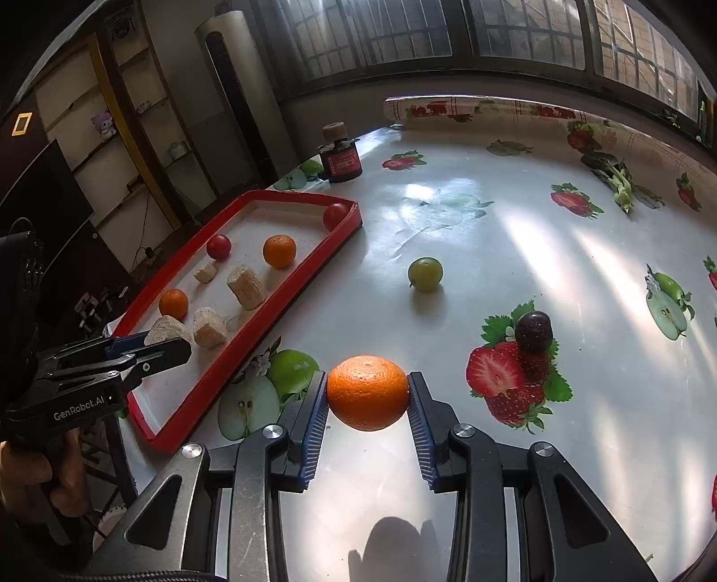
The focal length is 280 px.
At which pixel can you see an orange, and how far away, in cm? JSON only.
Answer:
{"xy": [367, 393], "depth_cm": 10.3}

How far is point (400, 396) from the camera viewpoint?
107mm

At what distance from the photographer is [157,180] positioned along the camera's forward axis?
136.4 centimetres

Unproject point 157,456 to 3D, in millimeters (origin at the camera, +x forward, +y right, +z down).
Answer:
(161, -180, 128)

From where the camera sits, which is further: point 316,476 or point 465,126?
point 465,126

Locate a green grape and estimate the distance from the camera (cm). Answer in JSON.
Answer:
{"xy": [425, 274], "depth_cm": 20.4}

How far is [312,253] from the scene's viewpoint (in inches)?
9.27

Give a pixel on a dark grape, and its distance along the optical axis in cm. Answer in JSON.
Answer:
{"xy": [533, 331], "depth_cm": 14.9}

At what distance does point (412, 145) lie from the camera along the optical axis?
45.1 centimetres

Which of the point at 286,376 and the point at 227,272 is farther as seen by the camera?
the point at 227,272

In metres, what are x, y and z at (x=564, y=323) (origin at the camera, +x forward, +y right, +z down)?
(0.166, 0.148, 0.011)

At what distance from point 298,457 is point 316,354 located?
0.436ft

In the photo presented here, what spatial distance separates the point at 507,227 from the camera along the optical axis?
245 millimetres

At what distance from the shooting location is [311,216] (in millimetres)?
328

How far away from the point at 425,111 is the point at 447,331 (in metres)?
0.48

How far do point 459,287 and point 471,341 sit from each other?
0.169 feet

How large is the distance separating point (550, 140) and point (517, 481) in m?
0.57

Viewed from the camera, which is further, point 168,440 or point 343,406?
point 168,440

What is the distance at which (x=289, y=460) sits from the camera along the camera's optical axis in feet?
0.23

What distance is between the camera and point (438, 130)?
1.583ft
